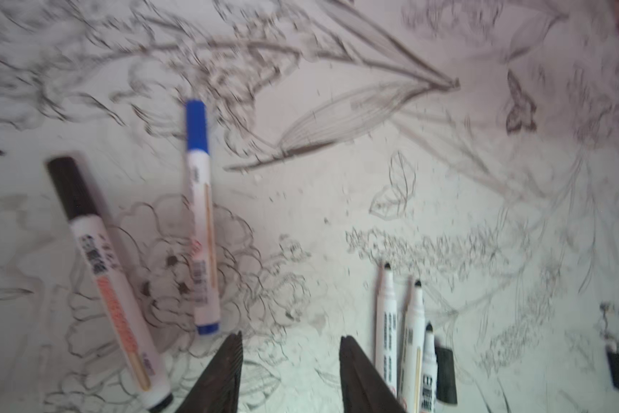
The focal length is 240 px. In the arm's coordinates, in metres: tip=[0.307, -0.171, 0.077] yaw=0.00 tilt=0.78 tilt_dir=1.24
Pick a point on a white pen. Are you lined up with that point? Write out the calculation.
White pen: at (386, 305)
Where the gripper would land if it went straight down: (256, 323)
Offset right in the picture ≈ 0.094 m
Offset up in the picture ≈ 0.008 m
Picture right, in the arm's axes = (cos(yaw), sin(yaw)) = (cos(0.00), sin(0.00)) = (1.000, 0.000)
Picture up, in the arm's axes = (-sin(yaw), cos(yaw)) = (0.000, 1.000)
Move = offset right × picture right + offset up × picture up = 0.094 × (1.000, 0.000) + 0.008 × (0.000, 1.000) = (0.094, 0.008) m
Target = tip + move = (0.307, -0.171) + (0.094, 0.008) = (0.401, -0.163) m
Length of the move = √(0.094² + 0.008²) = 0.094 m
Lined up (within 0.02 m)? 0.094 ≥ 0.02, so no
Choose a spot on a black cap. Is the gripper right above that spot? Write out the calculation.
Black cap: at (64, 174)
Where the gripper would land if it went straight down: (256, 323)
Offset right in the picture ≈ -0.108 m
Offset up in the picture ≈ 0.077 m
Picture right, in the arm's axes = (cos(yaw), sin(yaw)) = (cos(0.00), sin(0.00)) = (1.000, 0.000)
Picture up, in the arm's axes = (-sin(yaw), cos(yaw)) = (0.000, 1.000)
Move = offset right × picture right + offset up × picture up = -0.108 × (1.000, 0.000) + 0.077 × (0.000, 1.000) = (-0.108, 0.077) m
Target = tip + move = (0.307, -0.171) + (-0.108, 0.077) = (0.199, -0.094) m
Length of the move = √((-0.108)² + 0.077²) = 0.133 m
Lined up (within 0.02 m)? 0.133 ≥ 0.02, so no
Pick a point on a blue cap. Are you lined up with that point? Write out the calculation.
Blue cap: at (197, 137)
Where the gripper would land if it went straight down: (256, 323)
Offset right in the picture ≈ -0.044 m
Offset up in the picture ≈ 0.109 m
Picture right, in the arm's axes = (cos(yaw), sin(yaw)) = (cos(0.00), sin(0.00)) = (1.000, 0.000)
Picture up, in the arm's axes = (-sin(yaw), cos(yaw)) = (0.000, 1.000)
Move = offset right × picture right + offset up × picture up = -0.044 × (1.000, 0.000) + 0.109 × (0.000, 1.000) = (-0.044, 0.109) m
Target = tip + move = (0.307, -0.171) + (-0.044, 0.109) = (0.263, -0.062) m
Length of the move = √((-0.044)² + 0.109²) = 0.118 m
Lined up (within 0.02 m)? 0.118 ≥ 0.02, so no
